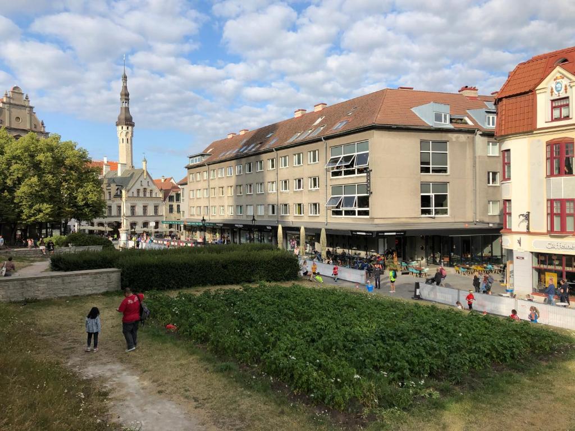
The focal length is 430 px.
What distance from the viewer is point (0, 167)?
43.2 meters

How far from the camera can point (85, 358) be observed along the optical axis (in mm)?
12031

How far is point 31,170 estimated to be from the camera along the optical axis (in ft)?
149

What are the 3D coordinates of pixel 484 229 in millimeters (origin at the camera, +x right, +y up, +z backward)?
(17456, -1220, -38281)

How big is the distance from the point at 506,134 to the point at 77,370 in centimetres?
2561

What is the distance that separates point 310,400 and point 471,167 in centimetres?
3459

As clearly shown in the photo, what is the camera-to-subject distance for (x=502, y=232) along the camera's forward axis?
1055 inches

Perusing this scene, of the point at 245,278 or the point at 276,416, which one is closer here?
the point at 276,416

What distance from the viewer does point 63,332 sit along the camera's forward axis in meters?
14.7

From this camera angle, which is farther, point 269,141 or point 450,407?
point 269,141

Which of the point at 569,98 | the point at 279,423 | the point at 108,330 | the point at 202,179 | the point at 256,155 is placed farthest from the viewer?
the point at 202,179

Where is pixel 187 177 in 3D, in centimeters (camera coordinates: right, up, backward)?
(-1762, 670, -7631)

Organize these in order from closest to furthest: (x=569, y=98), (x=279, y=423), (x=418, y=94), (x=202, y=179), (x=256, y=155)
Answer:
(x=279, y=423)
(x=569, y=98)
(x=418, y=94)
(x=256, y=155)
(x=202, y=179)

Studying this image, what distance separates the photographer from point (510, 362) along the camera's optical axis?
11781 millimetres

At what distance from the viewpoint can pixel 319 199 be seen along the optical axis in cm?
4306

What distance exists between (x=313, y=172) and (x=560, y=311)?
1134 inches

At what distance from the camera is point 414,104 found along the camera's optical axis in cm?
3950

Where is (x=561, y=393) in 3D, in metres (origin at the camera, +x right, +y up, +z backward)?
(6.28, -4.07, -9.88)

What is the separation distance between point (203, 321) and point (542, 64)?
24.1 m

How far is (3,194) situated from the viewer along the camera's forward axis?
43062mm

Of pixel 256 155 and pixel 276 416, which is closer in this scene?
pixel 276 416

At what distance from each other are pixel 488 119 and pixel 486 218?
924 centimetres

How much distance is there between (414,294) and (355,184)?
15.7 m
